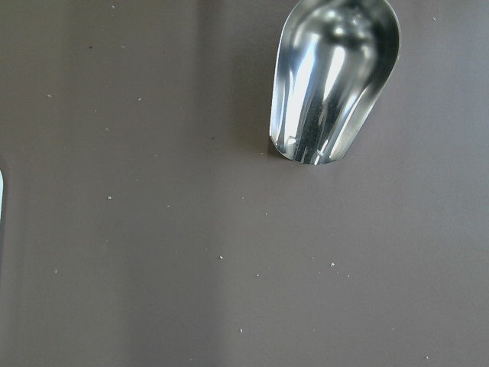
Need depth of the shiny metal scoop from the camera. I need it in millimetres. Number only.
304
